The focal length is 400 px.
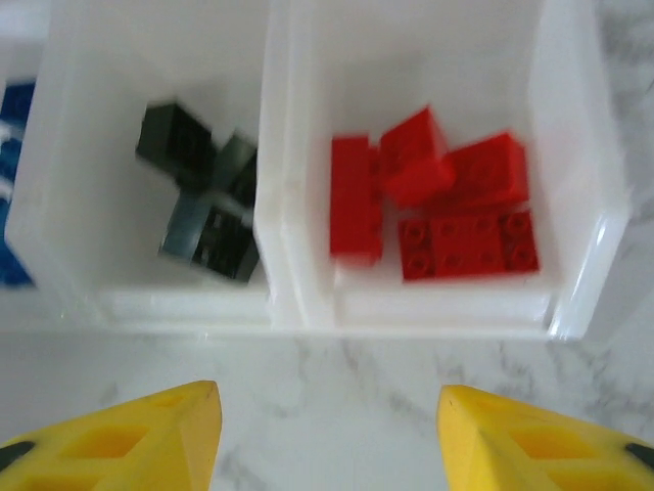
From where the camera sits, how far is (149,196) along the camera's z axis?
0.854 feet

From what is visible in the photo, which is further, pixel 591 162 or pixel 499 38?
pixel 499 38

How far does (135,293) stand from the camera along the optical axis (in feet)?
0.639

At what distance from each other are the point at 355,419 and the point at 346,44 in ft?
0.684

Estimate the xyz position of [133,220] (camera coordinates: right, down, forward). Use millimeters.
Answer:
(-121, -18, 250)

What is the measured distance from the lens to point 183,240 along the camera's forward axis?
0.187m

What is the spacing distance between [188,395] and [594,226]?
134 mm

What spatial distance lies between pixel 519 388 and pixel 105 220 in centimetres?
23.6

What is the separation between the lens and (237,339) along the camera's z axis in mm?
229

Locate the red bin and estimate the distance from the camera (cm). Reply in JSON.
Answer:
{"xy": [572, 205], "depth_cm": 14.3}

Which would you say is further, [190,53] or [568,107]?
[190,53]

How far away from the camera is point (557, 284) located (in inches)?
6.07

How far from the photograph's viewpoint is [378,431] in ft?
0.665

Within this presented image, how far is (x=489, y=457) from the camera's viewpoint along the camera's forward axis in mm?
66

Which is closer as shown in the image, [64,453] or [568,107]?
[64,453]

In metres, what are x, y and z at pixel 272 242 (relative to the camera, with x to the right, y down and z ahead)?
(-0.021, -0.002, 0.155)

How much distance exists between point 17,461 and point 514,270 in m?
0.184

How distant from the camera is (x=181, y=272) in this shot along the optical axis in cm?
24.3
